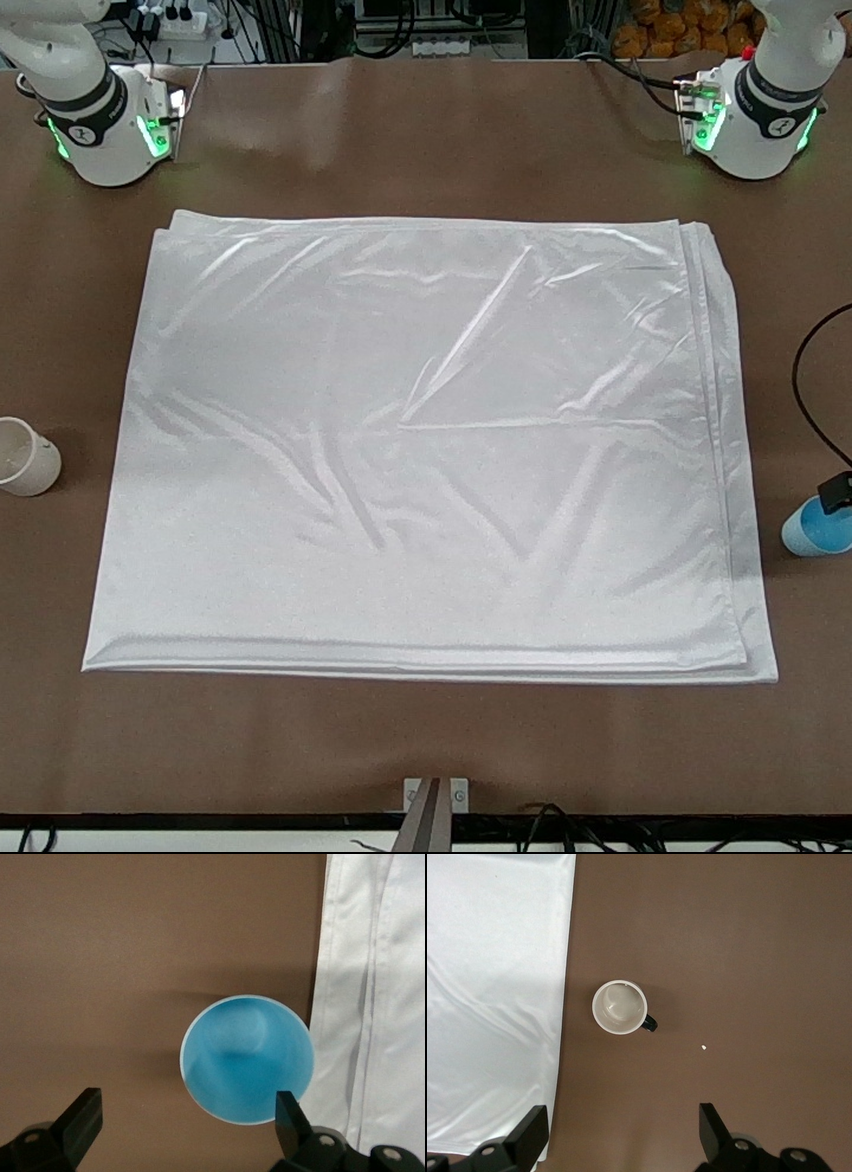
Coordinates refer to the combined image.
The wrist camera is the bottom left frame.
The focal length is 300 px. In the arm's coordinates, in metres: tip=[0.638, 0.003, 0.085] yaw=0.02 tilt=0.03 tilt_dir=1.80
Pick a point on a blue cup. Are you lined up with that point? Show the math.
Blue cup: pixel (247, 1057)
Where the gripper would land: (190, 1095)
Gap right in the picture ≈ 0.043 m
Gap up in the picture ≈ 0.002 m
Picture right, in the arm's axes = (cos(yaw), sin(yaw)) = (cos(0.02), sin(0.02)) = (1.000, 0.020)
Picture up, in the arm's axes = (-sin(yaw), cos(yaw)) = (-0.020, 1.000)
Move = gap right × picture right + gap up × picture up = 0.043 × (1.000, 0.020) + 0.002 × (-0.020, 1.000) = (0.043, 0.003) m
New position = tip + move = (0.638, 0.003) + (0.043, 0.003) = (0.681, 0.006) m
Length of the move = √(0.043² + 0.003²) = 0.043 m
Lined up (within 0.02 m)? 0.043 ≥ 0.02, so no
